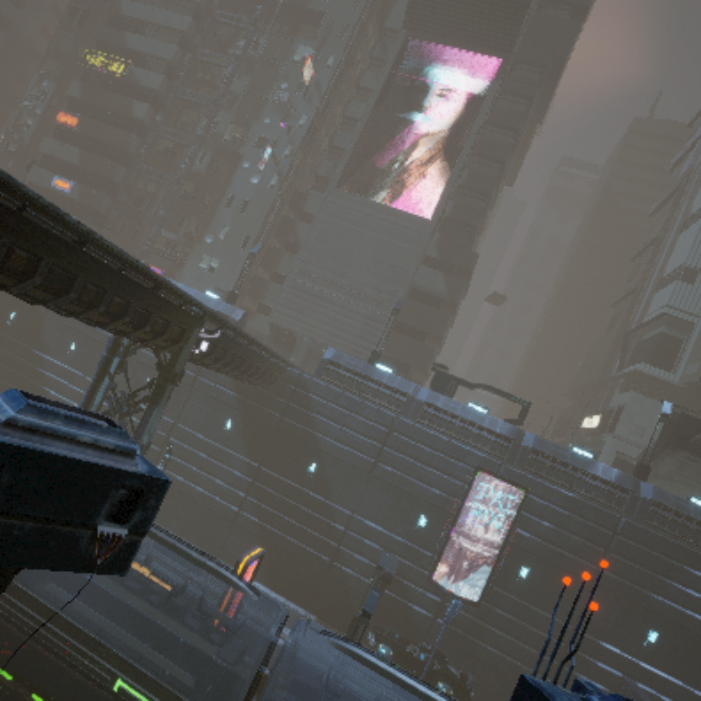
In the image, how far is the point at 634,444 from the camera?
163ft

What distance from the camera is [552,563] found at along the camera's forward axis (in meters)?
30.7

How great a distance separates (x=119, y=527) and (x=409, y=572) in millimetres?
27603

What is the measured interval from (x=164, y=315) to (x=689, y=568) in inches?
1099

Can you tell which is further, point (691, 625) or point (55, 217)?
point (691, 625)

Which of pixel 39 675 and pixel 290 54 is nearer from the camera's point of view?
pixel 39 675

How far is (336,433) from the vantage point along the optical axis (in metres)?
32.8

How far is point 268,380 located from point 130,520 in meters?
25.5

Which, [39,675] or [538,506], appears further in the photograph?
[538,506]

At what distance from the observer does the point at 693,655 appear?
97.4 feet

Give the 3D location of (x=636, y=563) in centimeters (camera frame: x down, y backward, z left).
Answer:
(1053, -3053, -1379)

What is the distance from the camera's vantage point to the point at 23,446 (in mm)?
5041

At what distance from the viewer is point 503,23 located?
46.3 meters

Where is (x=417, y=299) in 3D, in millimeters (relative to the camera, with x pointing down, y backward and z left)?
(-4307, -48515, -5216)

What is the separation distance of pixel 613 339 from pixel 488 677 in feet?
140

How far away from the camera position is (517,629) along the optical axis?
30.3 m

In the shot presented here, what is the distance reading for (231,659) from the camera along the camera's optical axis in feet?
51.0

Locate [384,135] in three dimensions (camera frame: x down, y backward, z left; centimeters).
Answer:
(-2532, -6789, -346)

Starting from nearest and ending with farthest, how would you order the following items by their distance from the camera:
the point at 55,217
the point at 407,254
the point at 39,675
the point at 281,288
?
the point at 55,217
the point at 39,675
the point at 407,254
the point at 281,288

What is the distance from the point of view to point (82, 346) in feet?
117

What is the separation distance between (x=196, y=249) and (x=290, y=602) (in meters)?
31.0

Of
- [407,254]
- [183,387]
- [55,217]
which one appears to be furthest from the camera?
[407,254]

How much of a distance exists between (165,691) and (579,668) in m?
22.8
